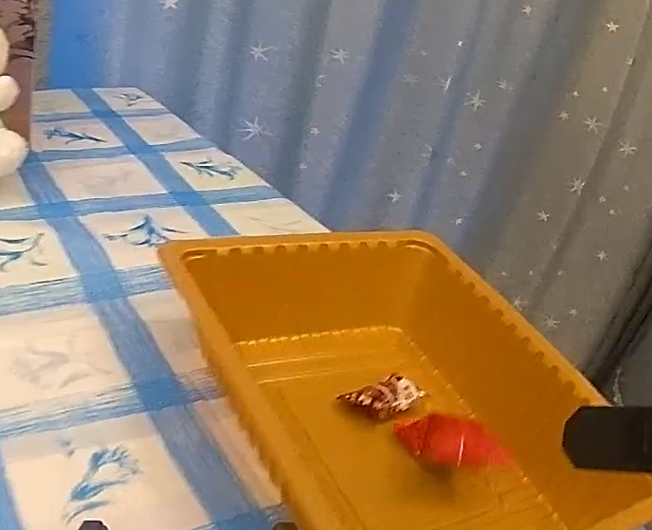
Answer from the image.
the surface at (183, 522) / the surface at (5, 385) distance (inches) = 5.3
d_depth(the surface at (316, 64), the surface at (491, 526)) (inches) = 21.1
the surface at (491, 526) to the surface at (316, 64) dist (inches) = 26.8
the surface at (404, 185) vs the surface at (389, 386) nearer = surface at (389, 386)
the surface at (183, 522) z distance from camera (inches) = 12.7
